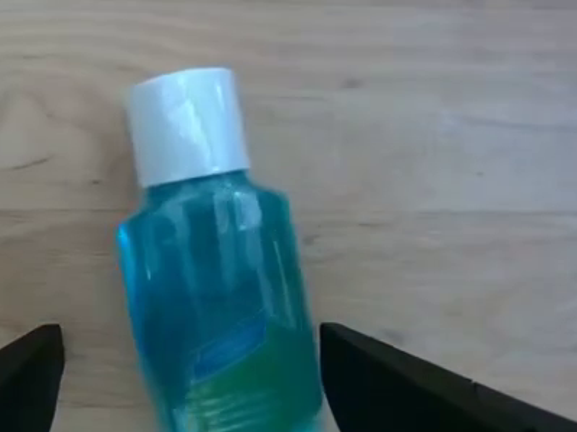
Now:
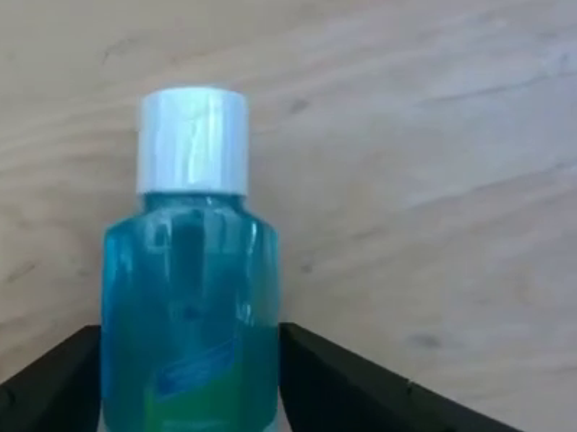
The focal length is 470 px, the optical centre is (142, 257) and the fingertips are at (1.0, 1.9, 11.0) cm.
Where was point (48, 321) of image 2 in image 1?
[47, 222]
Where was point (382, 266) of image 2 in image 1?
[382, 256]
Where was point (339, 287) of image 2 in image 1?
[340, 266]
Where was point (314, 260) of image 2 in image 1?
[318, 234]
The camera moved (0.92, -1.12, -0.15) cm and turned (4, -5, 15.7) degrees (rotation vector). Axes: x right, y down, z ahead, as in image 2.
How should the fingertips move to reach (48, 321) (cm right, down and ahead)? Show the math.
Same point in image 1: (47, 222)
Lens distortion: small
Corrected for the turn = (47, 222) rotated by (-4, 5, -15.7) degrees = (87, 276)
Shift in y = 276 - 321 = -45 px
Pixels from centre = 276 - 257 = 19 px
Depth = (focal length × move down - pixels from centre × move ahead) / shift = (470 × (-1.12) - 19 × (-0.15)) / (-45) = (-526.4 - (-2.85)) / (-45) = -523.55 / (-45) = 11.6 cm
Right of the camera = (x - centre x) × depth / focal length = (48 - 142) × 11.6 / 470 = -2.3 cm
Down from the camera = (y - centre y) × depth / focal length = (321 - 257) × 11.6 / 470 = 1.6 cm
Offset = (right, down, depth) - fingertips = (-2.3, 1.6, 11.6) - (1.0, 1.9, 11.0) = (-3.3, -0.3, 0.6) cm
Between the fingers? maybe
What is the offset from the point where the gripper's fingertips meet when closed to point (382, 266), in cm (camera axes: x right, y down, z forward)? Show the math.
Same point in image 1: (382, 256)
Lens distortion: small
Corrected for the turn = (382, 256) rotated by (-4, 5, -15.7) degrees = (430, 215)
Shift in y = 215 - 266 = -51 px
Pixels from centre = 215 - 257 = -42 px
Depth = (focal length × move down - pixels from centre × move ahead) / shift = (470 × (-1.12) - (-42) × (-0.15)) / (-51) = (-526.4 - 6.3) / (-51) = -532.7 / (-51) = 10.4 cm
Right of the camera = (x - centre x) × depth / focal length = (382 - 142) × 10.4 / 470 = 5.3 cm
Down from the camera = (y - centre y) × depth / focal length = (266 - 257) × 10.4 / 470 = 0.2 cm
Offset = (right, down, depth) - fingertips = (5.3, 0.2, 10.4) - (1.0, 1.9, 11.0) = (4.3, -1.7, -0.6) cm
Between the fingers? maybe
